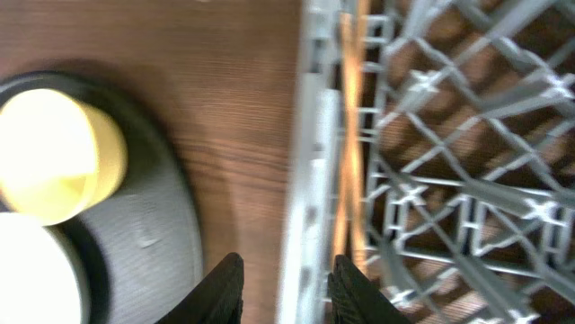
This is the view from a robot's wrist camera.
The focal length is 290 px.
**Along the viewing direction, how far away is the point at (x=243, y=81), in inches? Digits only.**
10.3

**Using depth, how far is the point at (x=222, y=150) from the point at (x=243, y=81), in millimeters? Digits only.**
66

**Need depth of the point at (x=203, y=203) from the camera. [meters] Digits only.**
0.277

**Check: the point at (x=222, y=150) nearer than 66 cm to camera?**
yes

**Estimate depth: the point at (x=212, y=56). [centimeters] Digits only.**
26.9

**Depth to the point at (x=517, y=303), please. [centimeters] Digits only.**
13.6

